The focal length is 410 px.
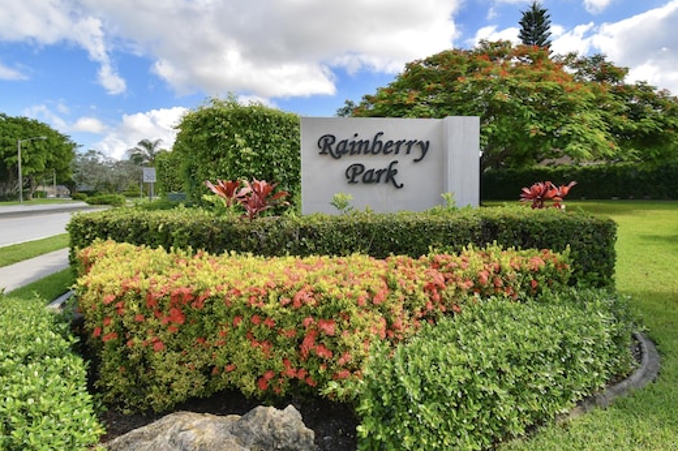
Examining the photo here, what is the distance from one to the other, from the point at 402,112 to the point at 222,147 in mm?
8110

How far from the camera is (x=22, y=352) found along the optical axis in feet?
9.24

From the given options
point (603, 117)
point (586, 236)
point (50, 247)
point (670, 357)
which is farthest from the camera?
point (603, 117)

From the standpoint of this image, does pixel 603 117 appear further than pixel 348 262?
Yes

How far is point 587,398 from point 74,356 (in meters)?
3.67

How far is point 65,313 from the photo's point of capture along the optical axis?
3.73 metres

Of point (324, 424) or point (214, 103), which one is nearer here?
point (324, 424)

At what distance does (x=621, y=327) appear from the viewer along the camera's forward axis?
3255 millimetres

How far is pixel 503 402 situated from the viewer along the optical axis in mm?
2470

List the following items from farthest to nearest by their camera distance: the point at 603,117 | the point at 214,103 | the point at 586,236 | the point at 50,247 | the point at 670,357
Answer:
the point at 603,117 → the point at 50,247 → the point at 214,103 → the point at 586,236 → the point at 670,357

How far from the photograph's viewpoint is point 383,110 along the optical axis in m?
14.6

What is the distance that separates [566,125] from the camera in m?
11.8

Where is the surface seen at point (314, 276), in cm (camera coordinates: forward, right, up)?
(306, -17, -38)

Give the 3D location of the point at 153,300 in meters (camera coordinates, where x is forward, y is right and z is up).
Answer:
(2.95, -1.29, -0.52)

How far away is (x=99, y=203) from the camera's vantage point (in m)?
35.9

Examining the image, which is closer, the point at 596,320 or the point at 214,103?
the point at 596,320

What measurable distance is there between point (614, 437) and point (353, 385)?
1.66 m

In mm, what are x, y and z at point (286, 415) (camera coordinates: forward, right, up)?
(2420, -296, -1085)

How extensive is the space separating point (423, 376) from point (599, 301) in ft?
7.01

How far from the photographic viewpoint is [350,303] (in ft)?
9.03

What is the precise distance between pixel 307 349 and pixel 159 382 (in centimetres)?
112

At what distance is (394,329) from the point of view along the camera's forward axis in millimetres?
3086

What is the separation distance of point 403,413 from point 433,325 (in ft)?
4.12
